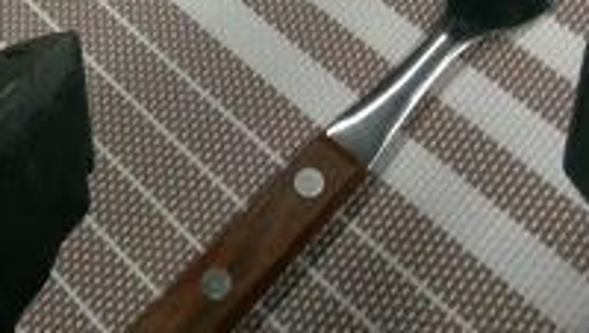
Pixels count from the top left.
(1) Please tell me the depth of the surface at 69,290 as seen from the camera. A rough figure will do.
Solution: Somewhere near 14 cm.
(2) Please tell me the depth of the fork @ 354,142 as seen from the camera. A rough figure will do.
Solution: Somewhere near 14 cm.
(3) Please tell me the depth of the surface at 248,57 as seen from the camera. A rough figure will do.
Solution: Somewhere near 15 cm.
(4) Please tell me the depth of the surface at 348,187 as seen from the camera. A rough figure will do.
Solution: Somewhere near 14 cm.
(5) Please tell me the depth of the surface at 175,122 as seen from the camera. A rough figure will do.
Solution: Somewhere near 15 cm.
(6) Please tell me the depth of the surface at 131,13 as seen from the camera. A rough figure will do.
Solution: Somewhere near 16 cm.
